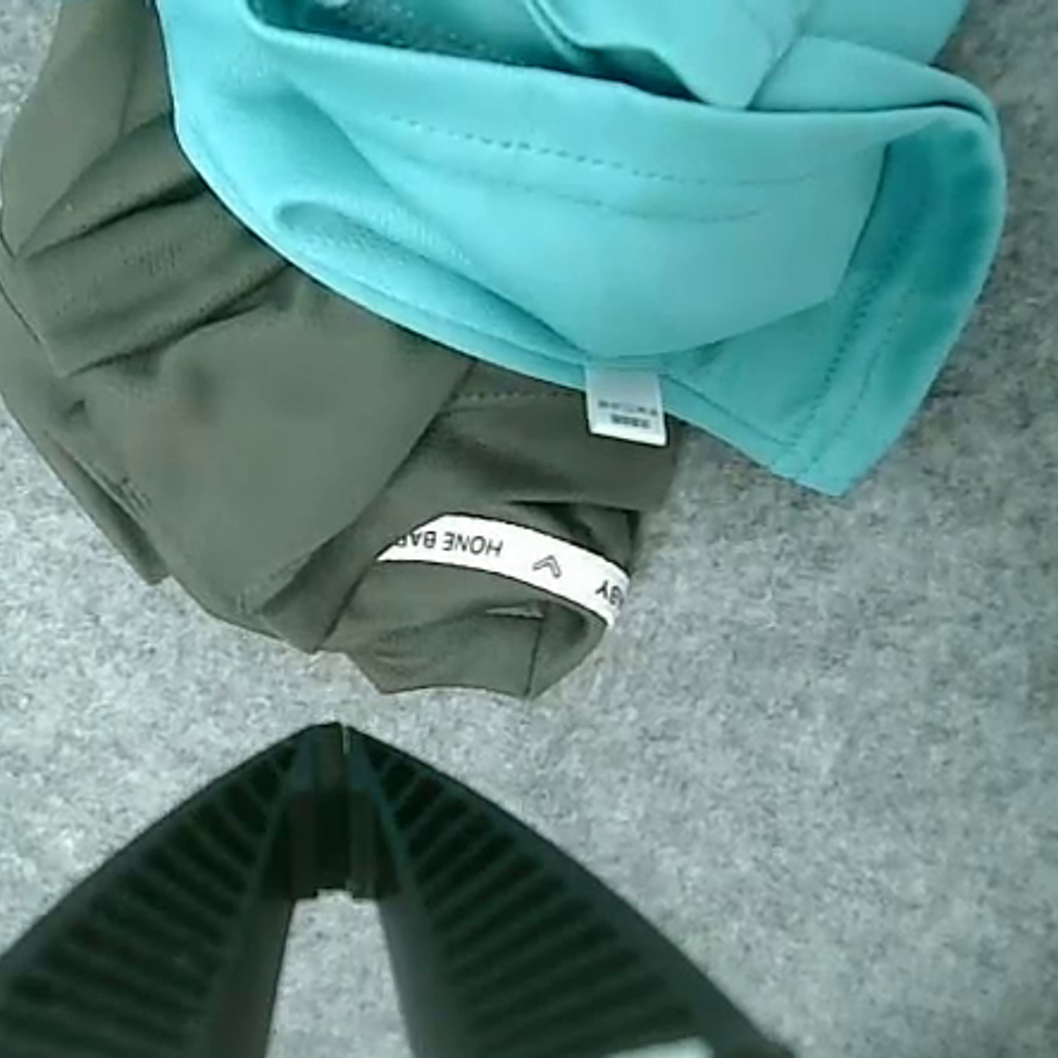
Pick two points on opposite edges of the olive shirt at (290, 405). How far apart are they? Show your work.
Physical span ≈ 14.2 cm
Opposite edges: (0, 173), (592, 646)
Span in the image = √((592 - 0)² + (646 - 173)²) = 758 px
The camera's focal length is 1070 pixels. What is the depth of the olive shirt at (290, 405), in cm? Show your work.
Distance from the camera = focal length × physical span / span in the image = 1070 × 14.2 / 758 = 20.0 cm
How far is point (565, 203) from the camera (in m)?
0.155
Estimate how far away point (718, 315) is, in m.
0.176
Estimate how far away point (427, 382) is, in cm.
18.5
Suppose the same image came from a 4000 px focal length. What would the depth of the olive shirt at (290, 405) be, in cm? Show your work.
Distance from the camera = focal length × physical span / span in the image = 4000 × 14.2 / 758 = 74.9 cm
